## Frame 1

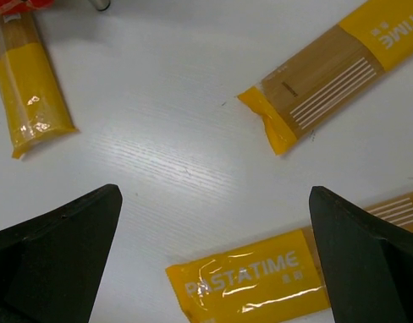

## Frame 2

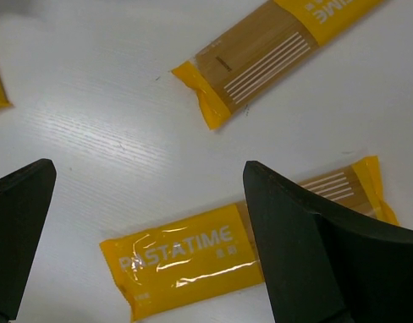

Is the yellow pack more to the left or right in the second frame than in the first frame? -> left
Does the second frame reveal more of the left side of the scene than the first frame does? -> no
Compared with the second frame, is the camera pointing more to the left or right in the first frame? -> left
